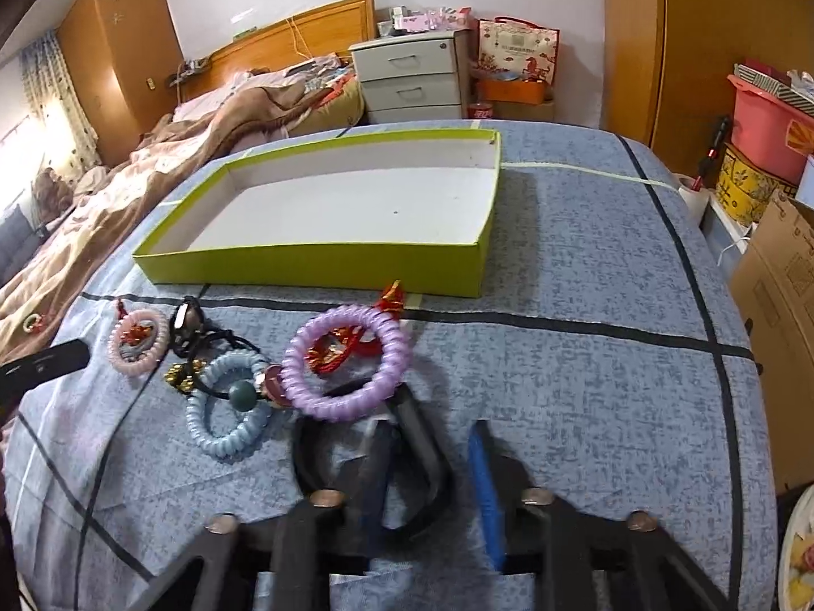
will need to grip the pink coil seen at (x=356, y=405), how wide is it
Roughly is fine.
52 mm
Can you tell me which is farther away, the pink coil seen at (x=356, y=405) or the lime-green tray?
the lime-green tray
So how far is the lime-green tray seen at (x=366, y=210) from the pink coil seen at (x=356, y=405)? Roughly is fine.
159 mm
